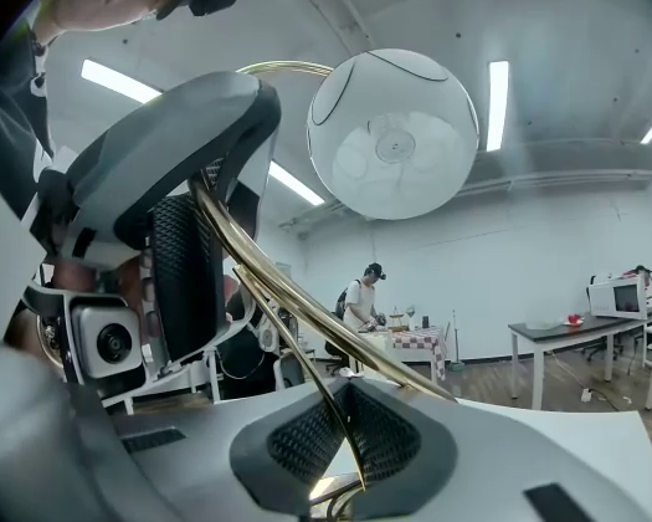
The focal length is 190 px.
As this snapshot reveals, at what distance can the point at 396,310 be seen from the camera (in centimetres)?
316.8

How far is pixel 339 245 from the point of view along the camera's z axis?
4.108 m

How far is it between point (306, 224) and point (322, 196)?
1.506 meters

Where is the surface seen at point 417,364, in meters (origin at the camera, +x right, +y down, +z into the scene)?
(1.580, 1.806, 2.736)

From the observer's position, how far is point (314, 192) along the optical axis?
108.82 inches

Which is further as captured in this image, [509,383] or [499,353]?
[499,353]

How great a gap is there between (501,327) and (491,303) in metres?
0.425

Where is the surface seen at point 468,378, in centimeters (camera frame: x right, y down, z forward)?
(188.7, 155.3, 178.9)

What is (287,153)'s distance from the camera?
104.43 inches

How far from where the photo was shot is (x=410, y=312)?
2.063m

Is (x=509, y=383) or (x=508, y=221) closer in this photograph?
(x=509, y=383)

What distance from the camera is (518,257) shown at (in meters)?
2.093

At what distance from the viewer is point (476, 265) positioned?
2505mm

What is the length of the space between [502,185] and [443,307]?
220.3 cm

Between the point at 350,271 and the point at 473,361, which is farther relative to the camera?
the point at 350,271

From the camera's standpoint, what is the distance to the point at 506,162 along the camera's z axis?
2245 mm

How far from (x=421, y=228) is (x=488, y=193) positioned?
4.559 feet
